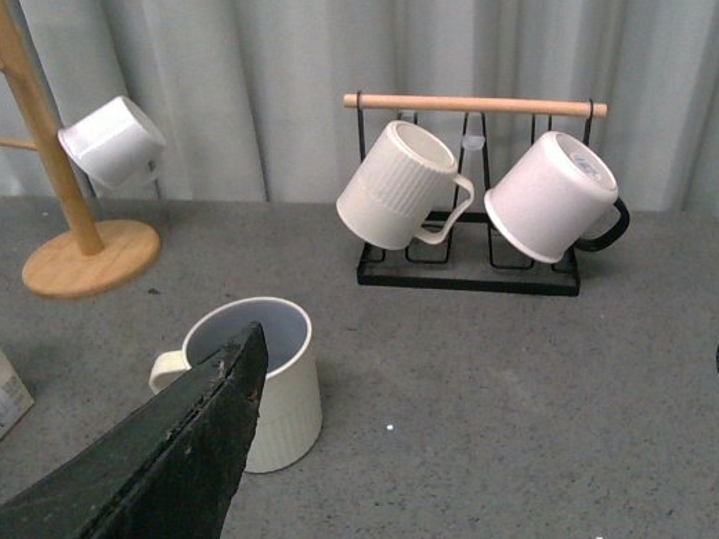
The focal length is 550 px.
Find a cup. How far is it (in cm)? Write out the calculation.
Position in the image: (409, 169)
Edge pixels: (374, 244), (443, 143)
Apparent size = √((443 − 374)² + (244 − 143)²) = 122 px
Actual size ≈ 11.5 cm
Distance = focal length × actual size / apparent size = 550 × 11.5 / 122 = 51.8 cm
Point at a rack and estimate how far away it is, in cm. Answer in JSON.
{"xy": [452, 266], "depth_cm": 59.1}
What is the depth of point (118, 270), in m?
0.568
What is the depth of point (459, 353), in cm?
48.3
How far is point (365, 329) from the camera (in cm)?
50.9
